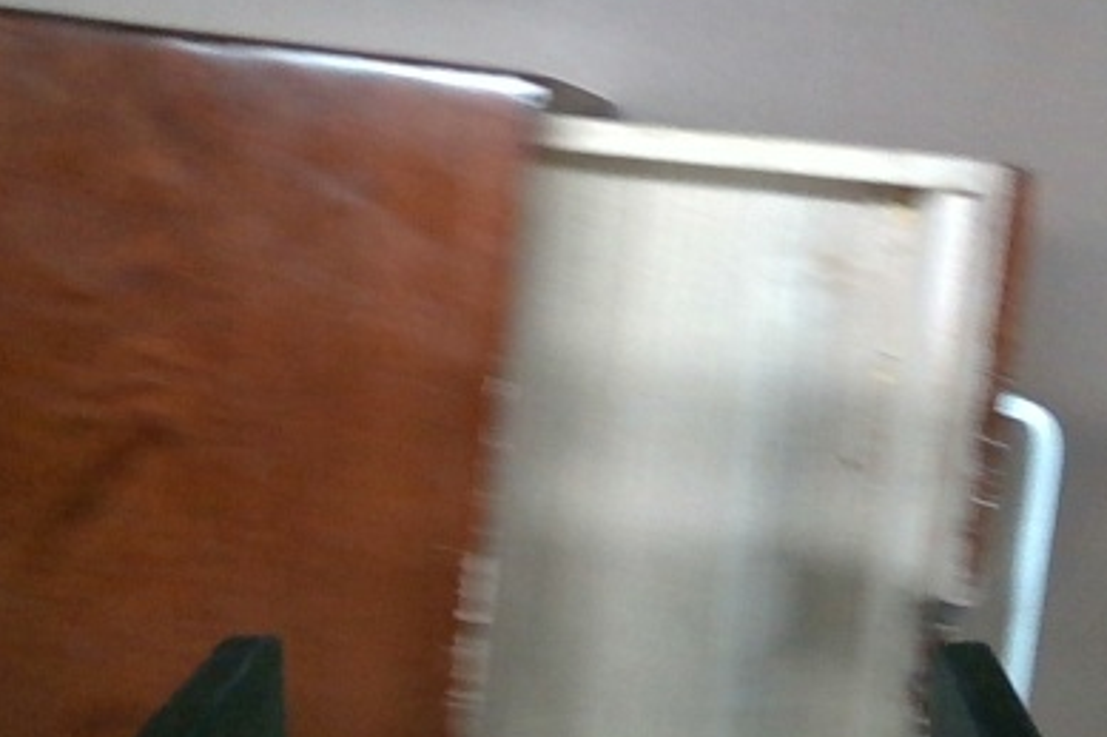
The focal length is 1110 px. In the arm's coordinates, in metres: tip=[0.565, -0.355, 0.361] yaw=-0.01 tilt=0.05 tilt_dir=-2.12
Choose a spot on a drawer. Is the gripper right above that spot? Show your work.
Drawer: at (729, 493)
Where the gripper would land: (669, 332)
Offset right in the picture ≈ 0.022 m
Offset up in the picture ≈ -0.062 m
Picture right, in the arm's axes = (cos(yaw), sin(yaw)) = (cos(-0.01), sin(-0.01)) = (1.000, -0.010)
Picture up, in the arm's axes = (-sin(yaw), cos(yaw)) = (0.010, 1.000)
Move = offset right × picture right + offset up × picture up = 0.022 × (1.000, -0.010) + (-0.062) × (0.010, 1.000) = (0.021, -0.062) m
Target = tip + move = (0.565, -0.355) + (0.021, -0.062) = (0.586, -0.417) m
Distance to move = √(0.021² + (-0.062)²) = 0.065 m
Lined up (within 0.02 m)? 0.065 ≥ 0.02, so no
